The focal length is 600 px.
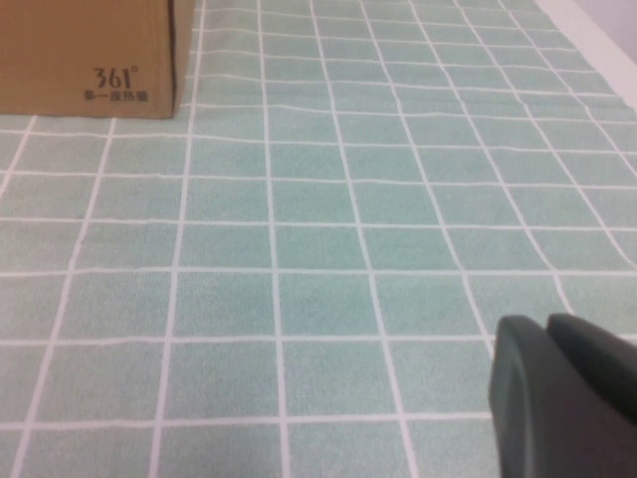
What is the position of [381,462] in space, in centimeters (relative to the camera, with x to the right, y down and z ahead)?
(2.5, 8.2, 23.6)

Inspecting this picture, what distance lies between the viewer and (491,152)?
0.398 metres

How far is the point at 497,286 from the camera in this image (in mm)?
311

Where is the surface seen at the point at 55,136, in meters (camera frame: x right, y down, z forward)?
(-0.156, -0.069, 0.364)

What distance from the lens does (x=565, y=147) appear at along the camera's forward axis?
0.411 m

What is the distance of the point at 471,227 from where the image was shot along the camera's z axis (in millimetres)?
342

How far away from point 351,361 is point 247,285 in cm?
6.5

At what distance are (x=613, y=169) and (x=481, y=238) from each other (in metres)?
0.128

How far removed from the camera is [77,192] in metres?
0.331

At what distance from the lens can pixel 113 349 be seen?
0.261m

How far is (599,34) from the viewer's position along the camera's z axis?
549 mm

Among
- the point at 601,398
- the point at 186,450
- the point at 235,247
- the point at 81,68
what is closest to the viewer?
the point at 601,398

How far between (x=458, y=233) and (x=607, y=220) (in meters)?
0.095

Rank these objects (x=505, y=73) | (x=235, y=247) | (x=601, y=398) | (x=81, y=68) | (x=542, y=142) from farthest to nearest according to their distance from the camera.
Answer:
(x=505, y=73), (x=542, y=142), (x=81, y=68), (x=235, y=247), (x=601, y=398)

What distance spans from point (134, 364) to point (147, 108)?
0.188m

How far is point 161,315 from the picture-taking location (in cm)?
27.7

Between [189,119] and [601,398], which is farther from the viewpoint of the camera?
[189,119]

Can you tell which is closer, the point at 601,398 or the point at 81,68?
the point at 601,398

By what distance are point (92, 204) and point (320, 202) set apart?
12.4 cm

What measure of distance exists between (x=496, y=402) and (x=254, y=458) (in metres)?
0.138

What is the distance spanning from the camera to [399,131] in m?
0.406

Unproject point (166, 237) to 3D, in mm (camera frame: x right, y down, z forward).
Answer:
(-77, -8, 313)

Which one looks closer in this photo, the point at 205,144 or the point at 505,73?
the point at 205,144
